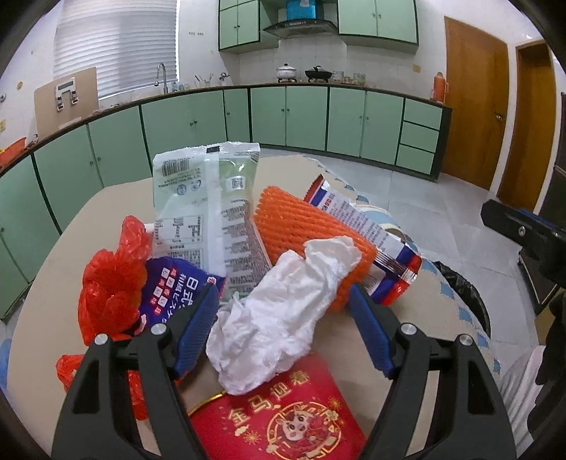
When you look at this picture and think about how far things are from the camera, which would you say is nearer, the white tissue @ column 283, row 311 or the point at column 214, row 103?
the white tissue @ column 283, row 311
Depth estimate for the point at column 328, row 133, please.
2.02 m
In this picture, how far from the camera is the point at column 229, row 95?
1.89 m
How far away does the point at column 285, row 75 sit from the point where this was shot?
2.01 m
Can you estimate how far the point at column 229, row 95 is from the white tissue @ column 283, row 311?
2.39 m
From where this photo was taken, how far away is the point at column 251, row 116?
2.29 m
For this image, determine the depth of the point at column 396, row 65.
1.65 m
